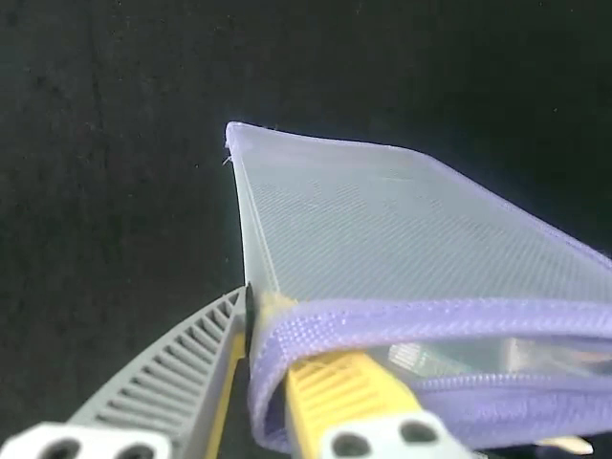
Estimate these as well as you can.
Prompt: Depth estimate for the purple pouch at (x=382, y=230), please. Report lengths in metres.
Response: 0.205 m.

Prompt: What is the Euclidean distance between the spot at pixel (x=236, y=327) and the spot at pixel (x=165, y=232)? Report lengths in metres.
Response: 0.202 m.

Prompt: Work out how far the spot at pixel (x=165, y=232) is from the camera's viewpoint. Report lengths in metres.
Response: 0.307 m.

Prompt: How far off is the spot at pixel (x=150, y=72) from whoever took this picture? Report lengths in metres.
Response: 0.312 m.

